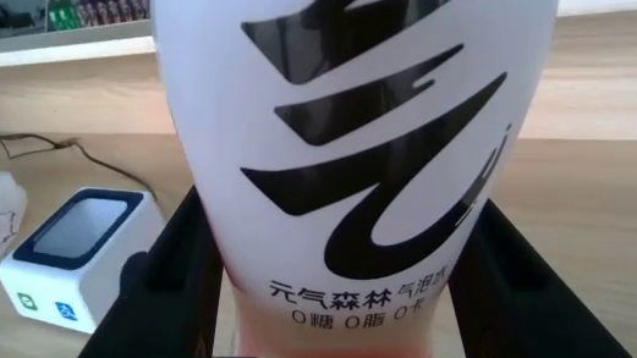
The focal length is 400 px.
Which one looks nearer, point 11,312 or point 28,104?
point 11,312

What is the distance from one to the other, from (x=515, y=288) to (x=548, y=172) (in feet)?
1.224

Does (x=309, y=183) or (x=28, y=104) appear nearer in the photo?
(x=309, y=183)

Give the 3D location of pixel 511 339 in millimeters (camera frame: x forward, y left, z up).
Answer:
(73, -35, -29)

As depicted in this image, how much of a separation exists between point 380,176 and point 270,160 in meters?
0.018

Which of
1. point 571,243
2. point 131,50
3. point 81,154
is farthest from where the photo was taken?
point 81,154

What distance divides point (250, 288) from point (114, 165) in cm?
56.8

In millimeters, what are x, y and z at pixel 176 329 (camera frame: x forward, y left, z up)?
(70, 25, -27)

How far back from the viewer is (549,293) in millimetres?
77

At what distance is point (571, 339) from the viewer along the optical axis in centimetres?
6.9

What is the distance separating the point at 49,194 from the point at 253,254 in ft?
1.882

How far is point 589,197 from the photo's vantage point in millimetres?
368

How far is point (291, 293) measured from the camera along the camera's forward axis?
82 mm

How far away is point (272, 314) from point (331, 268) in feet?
0.071

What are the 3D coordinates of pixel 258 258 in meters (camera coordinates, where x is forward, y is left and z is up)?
(0.080, 0.012, -0.016)

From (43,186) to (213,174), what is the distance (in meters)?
0.618

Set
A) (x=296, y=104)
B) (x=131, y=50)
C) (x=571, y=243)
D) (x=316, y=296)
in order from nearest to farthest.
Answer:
(x=296, y=104)
(x=316, y=296)
(x=571, y=243)
(x=131, y=50)

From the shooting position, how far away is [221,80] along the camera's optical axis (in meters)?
0.059

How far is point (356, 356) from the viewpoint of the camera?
9.3 cm

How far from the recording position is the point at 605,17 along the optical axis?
1.209 ft

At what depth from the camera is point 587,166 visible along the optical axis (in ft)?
1.326

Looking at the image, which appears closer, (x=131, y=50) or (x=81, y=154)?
(x=131, y=50)

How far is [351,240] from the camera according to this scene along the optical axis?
0.073 meters
